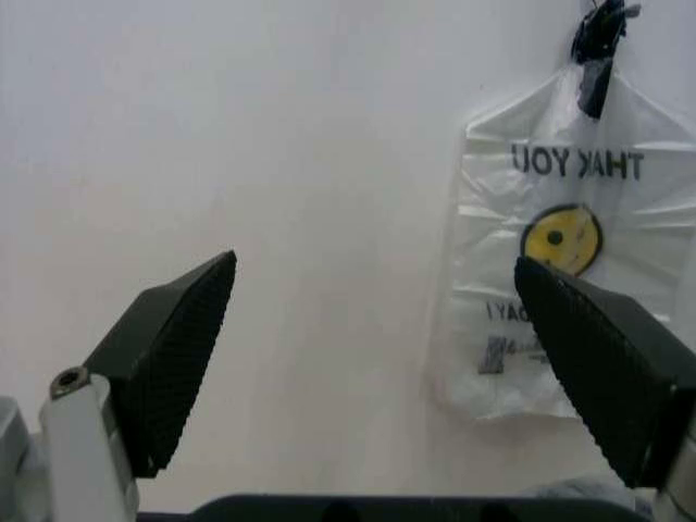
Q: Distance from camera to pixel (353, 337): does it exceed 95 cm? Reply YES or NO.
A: NO
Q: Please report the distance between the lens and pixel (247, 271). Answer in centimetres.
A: 47.3 cm
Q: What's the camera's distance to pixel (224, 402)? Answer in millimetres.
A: 514 mm
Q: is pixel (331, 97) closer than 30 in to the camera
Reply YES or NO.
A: YES
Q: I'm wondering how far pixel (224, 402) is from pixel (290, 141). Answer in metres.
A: 0.297 m
